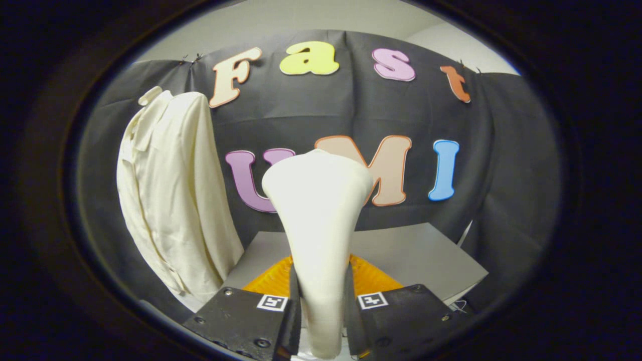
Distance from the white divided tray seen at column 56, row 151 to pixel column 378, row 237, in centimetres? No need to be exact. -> I can't find the white divided tray in this picture.
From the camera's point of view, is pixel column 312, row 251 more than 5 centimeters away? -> Yes
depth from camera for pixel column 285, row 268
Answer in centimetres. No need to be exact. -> 11 centimeters
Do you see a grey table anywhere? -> Yes
